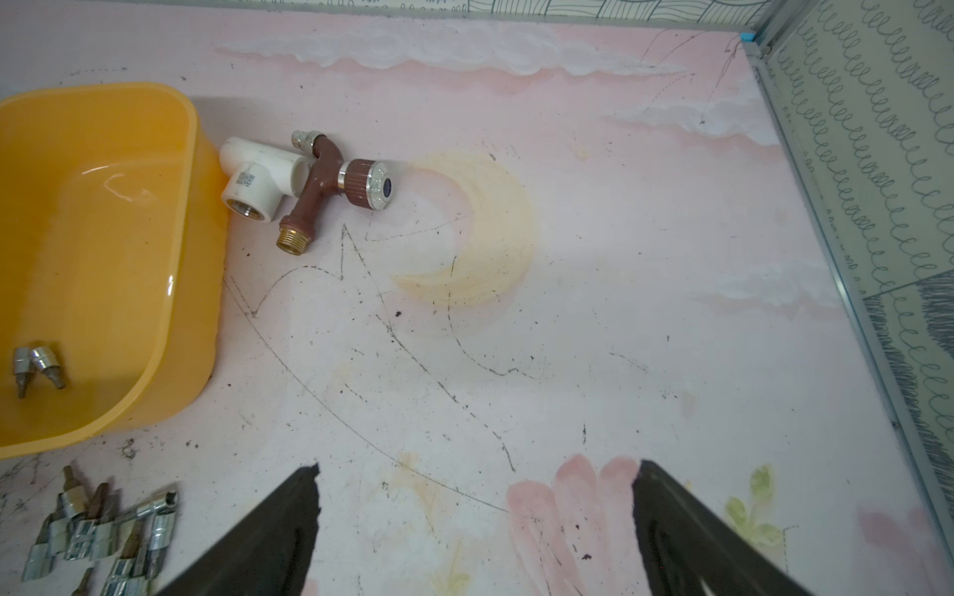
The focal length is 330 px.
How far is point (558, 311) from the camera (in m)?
0.281
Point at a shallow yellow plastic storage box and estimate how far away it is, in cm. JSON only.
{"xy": [114, 218], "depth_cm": 28.6}
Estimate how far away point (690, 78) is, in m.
0.381
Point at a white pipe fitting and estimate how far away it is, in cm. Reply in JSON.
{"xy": [266, 170], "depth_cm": 27.4}
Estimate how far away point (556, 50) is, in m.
0.386
